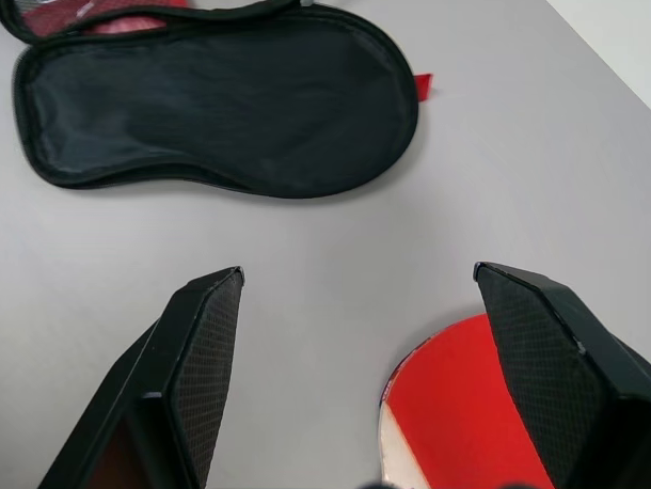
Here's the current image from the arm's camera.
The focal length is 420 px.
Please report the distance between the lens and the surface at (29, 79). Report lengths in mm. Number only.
264
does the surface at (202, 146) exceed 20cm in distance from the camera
Yes.
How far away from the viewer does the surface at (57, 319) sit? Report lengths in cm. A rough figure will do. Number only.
22
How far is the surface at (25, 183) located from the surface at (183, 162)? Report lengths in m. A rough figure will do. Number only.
0.09
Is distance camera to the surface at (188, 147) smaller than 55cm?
Yes.
